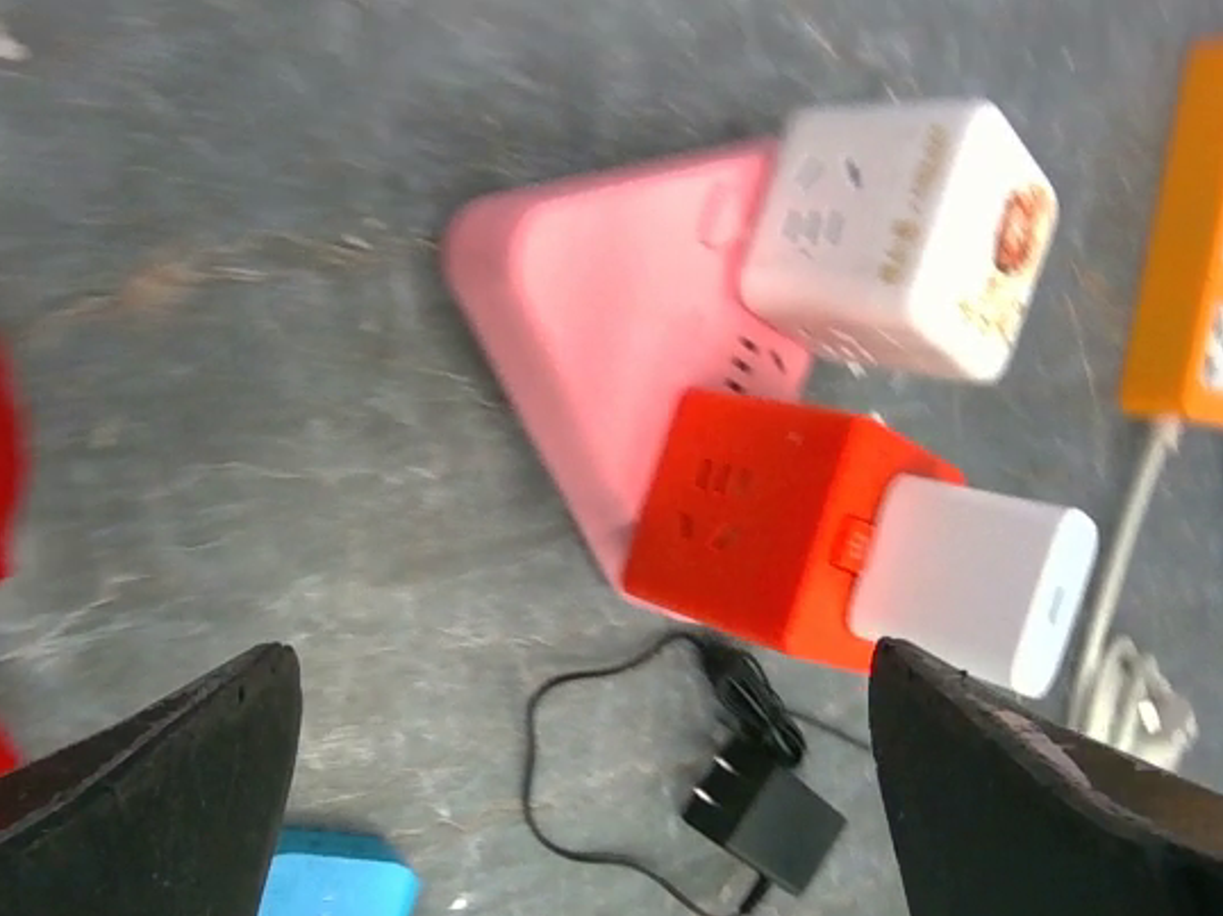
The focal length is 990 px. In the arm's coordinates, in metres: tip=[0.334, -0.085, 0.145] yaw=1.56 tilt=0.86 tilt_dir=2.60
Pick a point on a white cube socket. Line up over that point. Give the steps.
White cube socket: pixel (908, 212)
Going straight down, the gripper lands at: (329, 539)
Gap right in the picture ≈ 0.117 m
Gap up in the picture ≈ 0.081 m
Picture right, in the arm's axes = (cos(yaw), sin(yaw)) = (cos(1.56), sin(1.56)) = (0.011, 1.000)
Picture up, in the arm's axes = (-sin(yaw), cos(yaw)) = (-1.000, 0.011)
Move = gap right · picture right + gap up · picture up = 0.117 · (0.011, 1.000) + 0.081 · (-1.000, 0.011) = (-0.080, 0.118) m
Goal = tip + move = (0.334, -0.085) + (-0.080, 0.118) = (0.254, 0.033) m
Distance to move = √((-0.080)² + 0.118²) = 0.143 m
Already lined up (within 0.02 m)? 0.143 ≥ 0.02, so no
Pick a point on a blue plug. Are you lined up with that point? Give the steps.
Blue plug: pixel (339, 892)
Going straight down, the gripper lands at: (329, 539)
Gap right in the picture ≈ -0.005 m
Gap up in the picture ≈ -0.096 m
Picture right, in the arm's axes = (cos(yaw), sin(yaw)) = (cos(1.56), sin(1.56)) = (0.011, 1.000)
Picture up, in the arm's axes = (-sin(yaw), cos(yaw)) = (-1.000, 0.011)
Move = gap right · picture right + gap up · picture up = -0.005 · (0.011, 1.000) + (-0.096) · (-1.000, 0.011) = (0.096, -0.006) m
Goal = tip + move = (0.334, -0.085) + (0.096, -0.006) = (0.430, -0.091) m
Distance to move = √(0.096² + (-0.006)²) = 0.096 m
Lined up (within 0.02 m)? 0.096 ≥ 0.02, so no
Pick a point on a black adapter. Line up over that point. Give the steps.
Black adapter: pixel (755, 808)
Going straight down, the gripper lands at: (329, 539)
Gap right in the picture ≈ 0.133 m
Gap up in the picture ≈ -0.101 m
Picture right, in the arm's axes = (cos(yaw), sin(yaw)) = (cos(1.56), sin(1.56)) = (0.011, 1.000)
Picture up, in the arm's axes = (-sin(yaw), cos(yaw)) = (-1.000, 0.011)
Move = gap right · picture right + gap up · picture up = 0.133 · (0.011, 1.000) + (-0.101) · (-1.000, 0.011) = (0.102, 0.132) m
Goal = tip + move = (0.334, -0.085) + (0.102, 0.132) = (0.436, 0.047) m
Distance to move = √(0.102² + 0.132²) = 0.167 m
Already lined up (within 0.02 m)? 0.167 ≥ 0.02, so no
